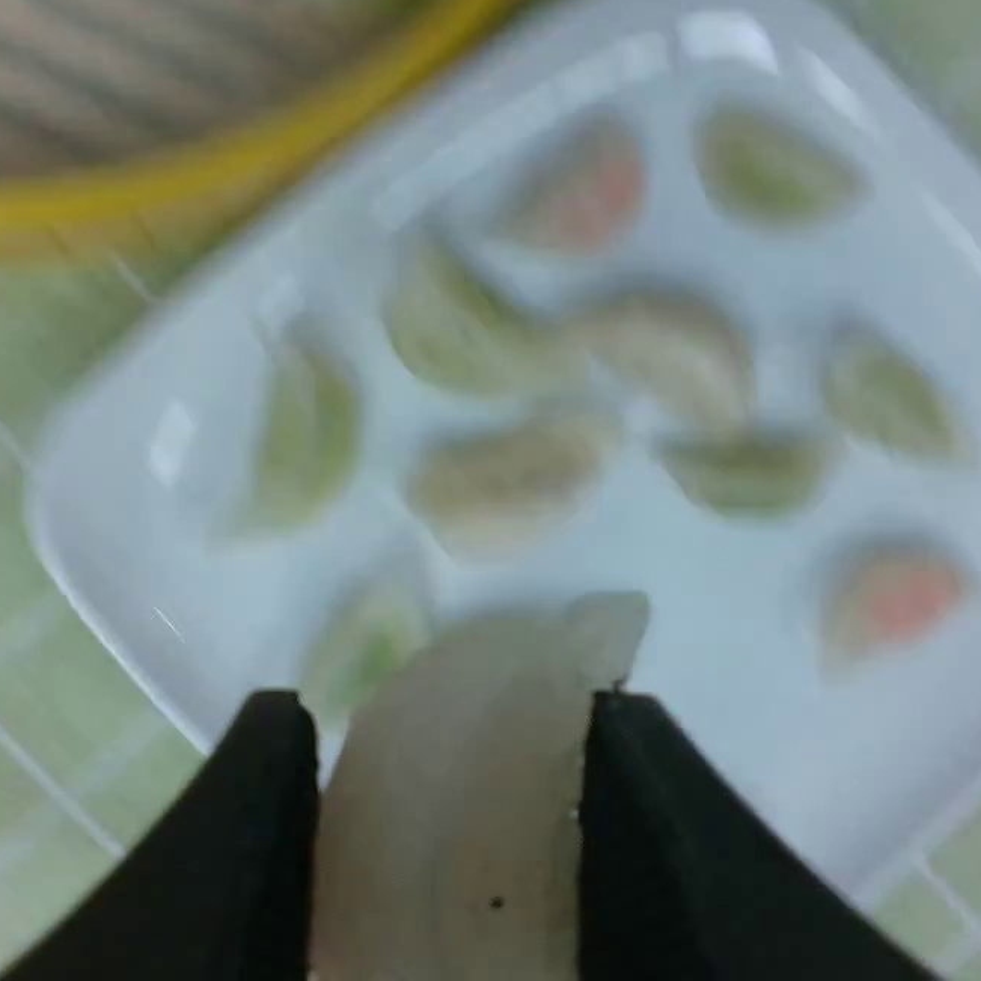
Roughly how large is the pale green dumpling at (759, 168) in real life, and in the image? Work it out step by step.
Real size ≈ 4.2 cm
Opposite edges: (697, 137), (840, 209)
Size in the image = √((840 - 697)² + (209 - 137)²) = 160 px
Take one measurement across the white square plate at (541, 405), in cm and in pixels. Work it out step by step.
Real size ≈ 22.3 cm
Opposite edges: (324, 172), (933, 828)
Size in the image = √((933 - 324)² + (828 - 172)²) = 895 px
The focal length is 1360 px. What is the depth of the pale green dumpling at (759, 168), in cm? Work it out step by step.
Depth = focal length · real size / size in the image = 1360 · 4.2 / 160 = 35.7 cm
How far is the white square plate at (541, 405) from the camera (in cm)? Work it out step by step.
Depth = focal length · real size / size in the image = 1360 · 22.3 / 895 = 33.9 cm
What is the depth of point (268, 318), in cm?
31.5
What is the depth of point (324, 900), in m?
0.12
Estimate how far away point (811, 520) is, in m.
0.35
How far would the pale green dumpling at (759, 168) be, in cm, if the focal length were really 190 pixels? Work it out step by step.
Depth = focal length · real size / size in the image = 190 · 4.2 / 160 = 5.0 cm
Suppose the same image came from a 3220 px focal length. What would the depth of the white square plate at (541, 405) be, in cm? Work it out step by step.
Depth = focal length · real size / size in the image = 3220 · 22.3 / 895 = 80.2 cm
